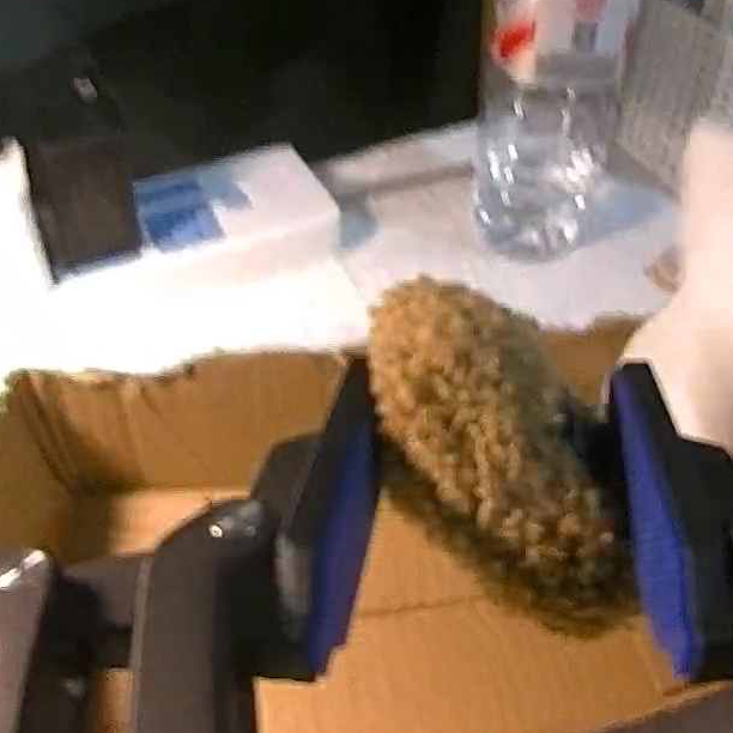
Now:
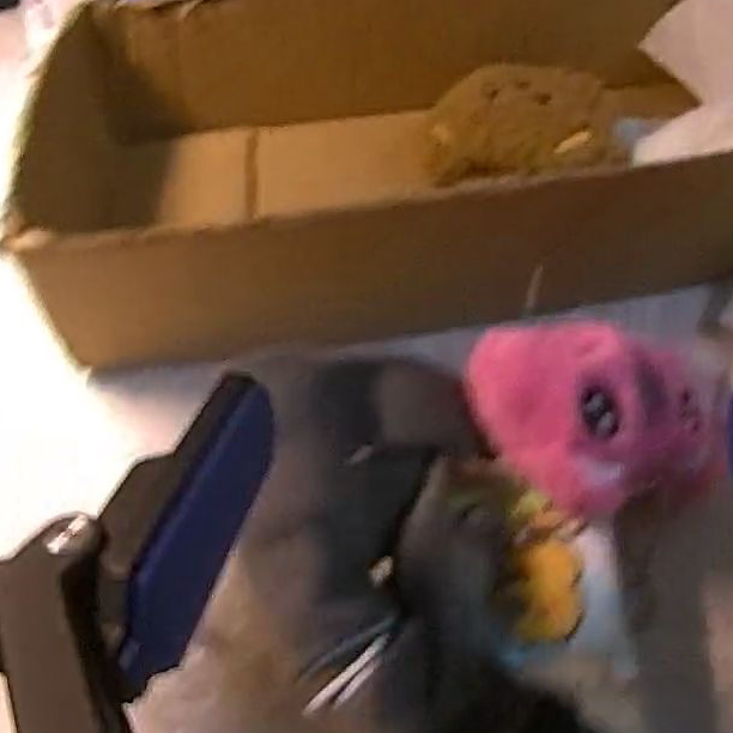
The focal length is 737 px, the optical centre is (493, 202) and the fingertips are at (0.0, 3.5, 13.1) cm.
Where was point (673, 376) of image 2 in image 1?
out of view
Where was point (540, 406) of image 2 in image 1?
out of view
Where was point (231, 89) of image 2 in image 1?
[187, 456]
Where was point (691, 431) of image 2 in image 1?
out of view
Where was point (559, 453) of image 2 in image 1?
out of view
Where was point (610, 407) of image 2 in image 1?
out of view
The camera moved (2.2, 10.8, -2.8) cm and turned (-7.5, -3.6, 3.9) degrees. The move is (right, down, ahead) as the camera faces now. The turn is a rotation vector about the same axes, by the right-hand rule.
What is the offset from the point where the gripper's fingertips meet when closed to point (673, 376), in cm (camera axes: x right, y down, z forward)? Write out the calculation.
Same point in image 1: out of view, so can't triangulate
Depth: about 18.2 cm
Right of the camera: about 4.6 cm
Down from the camera: about 4.5 cm
Offset = (right, down, depth) - fingertips = (4.6, 4.5, 18.2) - (0.0, 3.5, 13.1) = (4.6, 1.0, 5.1) cm
Between the fingers? no
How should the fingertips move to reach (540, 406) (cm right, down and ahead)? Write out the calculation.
Same point in image 1: out of view, so can't triangulate
Depth: about 15.5 cm
Right of the camera = (x - centre x) * depth / focal length = (540 - 493) * 15.5 / 737 = 1.0 cm
Down from the camera = (y - centre y) * depth / focal length = (406 - 202) * 15.5 / 737 = 4.3 cm
Offset = (right, down, depth) - fingertips = (1.0, 4.3, 15.5) - (0.0, 3.5, 13.1) = (1.0, 0.8, 2.4) cm
Between the fingers? no
